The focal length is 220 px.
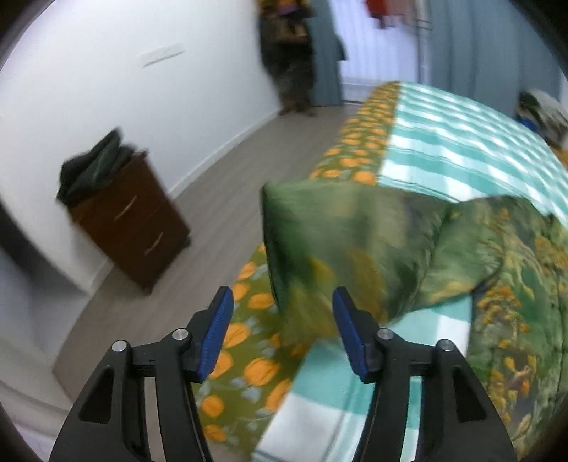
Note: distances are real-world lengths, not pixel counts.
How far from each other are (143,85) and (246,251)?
120.1 centimetres

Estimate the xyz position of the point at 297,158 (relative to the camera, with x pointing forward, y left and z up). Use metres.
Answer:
(1.491, -0.113, 0.538)

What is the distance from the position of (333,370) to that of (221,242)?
957mm

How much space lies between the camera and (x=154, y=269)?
94.0 cm

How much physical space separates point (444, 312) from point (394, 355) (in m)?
0.264

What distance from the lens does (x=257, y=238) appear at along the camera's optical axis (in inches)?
41.80

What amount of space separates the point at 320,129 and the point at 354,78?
1.512 metres

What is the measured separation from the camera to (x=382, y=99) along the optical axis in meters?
0.779

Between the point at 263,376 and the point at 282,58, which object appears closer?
the point at 263,376

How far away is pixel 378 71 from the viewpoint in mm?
2080

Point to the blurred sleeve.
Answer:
(341, 241)

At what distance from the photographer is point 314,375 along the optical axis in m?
0.205

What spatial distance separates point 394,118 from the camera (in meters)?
0.640

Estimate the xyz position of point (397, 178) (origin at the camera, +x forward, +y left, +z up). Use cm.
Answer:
(41.7, -24.9, 12.0)

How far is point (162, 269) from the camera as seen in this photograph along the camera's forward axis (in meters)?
1.012

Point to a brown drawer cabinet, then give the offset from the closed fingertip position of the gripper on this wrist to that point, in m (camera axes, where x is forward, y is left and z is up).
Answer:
(131, 220), offset (0.630, 0.621, 0.094)

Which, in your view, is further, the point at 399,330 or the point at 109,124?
the point at 109,124

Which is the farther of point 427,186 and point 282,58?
point 282,58

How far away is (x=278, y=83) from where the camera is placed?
1847mm
